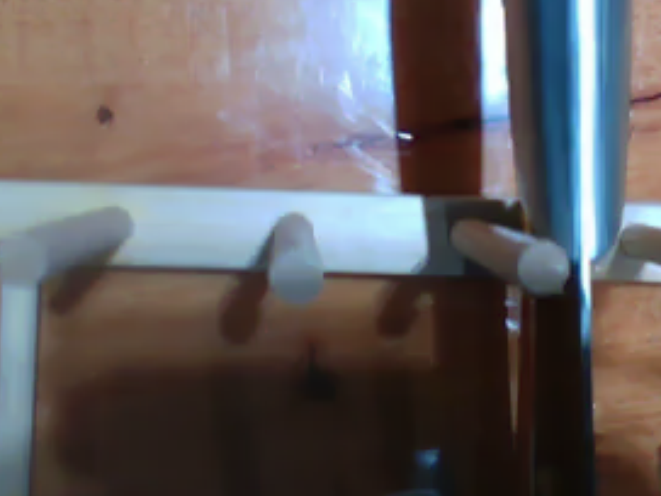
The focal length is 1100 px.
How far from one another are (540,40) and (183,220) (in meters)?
0.107

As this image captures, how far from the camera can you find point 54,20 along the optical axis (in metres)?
0.275

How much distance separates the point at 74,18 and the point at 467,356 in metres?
0.131

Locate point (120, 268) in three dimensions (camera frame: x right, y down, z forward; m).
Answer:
(-0.053, 0.005, 0.277)

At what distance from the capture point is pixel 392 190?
0.278 metres

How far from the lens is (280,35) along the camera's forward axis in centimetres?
27.7

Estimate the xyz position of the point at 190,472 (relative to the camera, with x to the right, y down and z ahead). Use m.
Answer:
(-0.035, 0.057, 0.281)

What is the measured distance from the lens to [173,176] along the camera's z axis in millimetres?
277

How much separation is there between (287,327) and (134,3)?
3.54 inches

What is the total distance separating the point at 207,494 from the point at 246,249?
0.210 ft

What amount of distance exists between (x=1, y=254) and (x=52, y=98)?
0.047 metres

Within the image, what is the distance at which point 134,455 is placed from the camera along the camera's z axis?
280 mm

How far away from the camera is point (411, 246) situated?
0.885 ft

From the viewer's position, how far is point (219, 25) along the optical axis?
0.277 m

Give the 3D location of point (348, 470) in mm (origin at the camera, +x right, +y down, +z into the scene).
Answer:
(5, 57, 282)

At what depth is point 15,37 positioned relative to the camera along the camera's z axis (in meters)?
0.275

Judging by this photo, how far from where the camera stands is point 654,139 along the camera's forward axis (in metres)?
0.281

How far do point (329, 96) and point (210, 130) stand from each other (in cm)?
3.1
